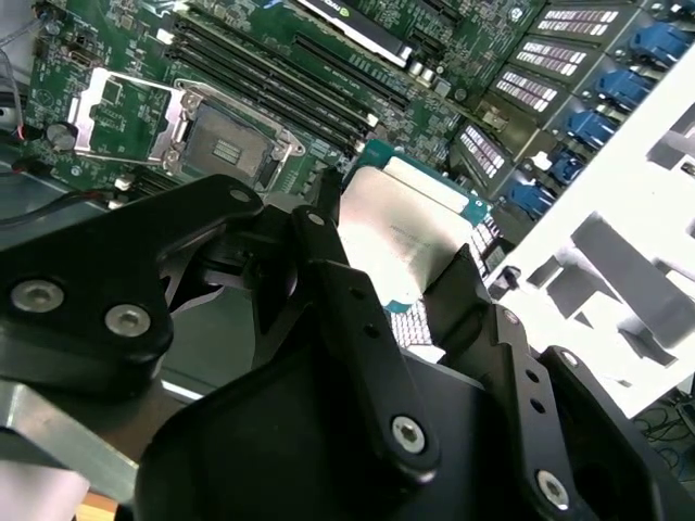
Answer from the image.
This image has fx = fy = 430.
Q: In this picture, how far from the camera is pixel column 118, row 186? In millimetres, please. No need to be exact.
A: 322
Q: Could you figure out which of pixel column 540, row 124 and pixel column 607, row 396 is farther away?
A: pixel column 540, row 124
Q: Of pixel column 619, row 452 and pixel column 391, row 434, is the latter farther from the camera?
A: nope
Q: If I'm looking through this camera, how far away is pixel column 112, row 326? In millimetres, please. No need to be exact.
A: 64
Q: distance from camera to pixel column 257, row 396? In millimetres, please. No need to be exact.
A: 67
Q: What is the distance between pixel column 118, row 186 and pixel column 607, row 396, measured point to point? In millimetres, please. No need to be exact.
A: 333
